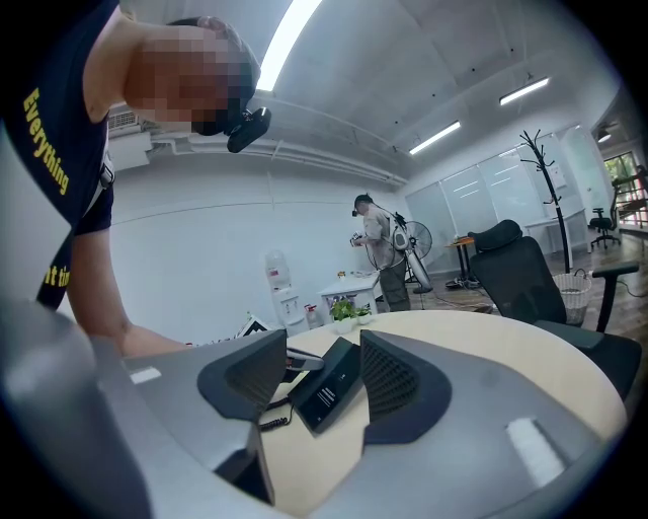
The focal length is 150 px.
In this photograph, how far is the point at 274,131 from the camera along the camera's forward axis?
7.209ft

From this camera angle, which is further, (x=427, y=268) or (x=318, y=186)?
(x=427, y=268)

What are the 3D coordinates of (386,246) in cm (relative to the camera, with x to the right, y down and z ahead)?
(63.5, -10.6, 146.1)

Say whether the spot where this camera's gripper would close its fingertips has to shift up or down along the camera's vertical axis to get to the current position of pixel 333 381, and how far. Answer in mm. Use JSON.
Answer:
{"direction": "down", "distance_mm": 195}

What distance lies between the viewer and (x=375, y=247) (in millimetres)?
1556

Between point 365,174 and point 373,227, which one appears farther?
point 365,174

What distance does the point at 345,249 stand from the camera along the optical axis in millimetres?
2762

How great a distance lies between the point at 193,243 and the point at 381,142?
4.422 meters

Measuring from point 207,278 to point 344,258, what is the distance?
2.131 meters

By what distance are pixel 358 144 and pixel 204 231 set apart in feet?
10.483

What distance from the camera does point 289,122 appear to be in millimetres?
1870

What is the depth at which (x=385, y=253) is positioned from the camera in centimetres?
147.0

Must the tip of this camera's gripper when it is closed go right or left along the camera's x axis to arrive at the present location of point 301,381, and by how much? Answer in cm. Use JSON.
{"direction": "left", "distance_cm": 4.1}

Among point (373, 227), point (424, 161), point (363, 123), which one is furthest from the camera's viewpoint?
point (424, 161)

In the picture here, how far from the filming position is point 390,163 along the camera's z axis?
3977 millimetres

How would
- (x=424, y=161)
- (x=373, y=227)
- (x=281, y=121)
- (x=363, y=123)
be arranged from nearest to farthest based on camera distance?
(x=373, y=227) < (x=281, y=121) < (x=363, y=123) < (x=424, y=161)

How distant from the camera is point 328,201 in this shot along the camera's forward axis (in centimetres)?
277.6

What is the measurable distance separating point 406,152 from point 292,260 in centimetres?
335.4

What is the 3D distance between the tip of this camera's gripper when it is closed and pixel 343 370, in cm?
24.9

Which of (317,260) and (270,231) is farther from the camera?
(317,260)

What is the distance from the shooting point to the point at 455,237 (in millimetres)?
2861

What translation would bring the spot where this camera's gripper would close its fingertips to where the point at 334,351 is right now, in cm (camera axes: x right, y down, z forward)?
(3.5, 16.6, 21.7)

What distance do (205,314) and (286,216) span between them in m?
1.740

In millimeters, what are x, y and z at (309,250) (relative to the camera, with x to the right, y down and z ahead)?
(-211, -102, 2376)

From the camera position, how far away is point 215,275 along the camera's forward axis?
64.63 inches

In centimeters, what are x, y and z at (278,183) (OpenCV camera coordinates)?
(-71.4, -119.7, 230.3)

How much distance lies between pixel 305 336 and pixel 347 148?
3.847m
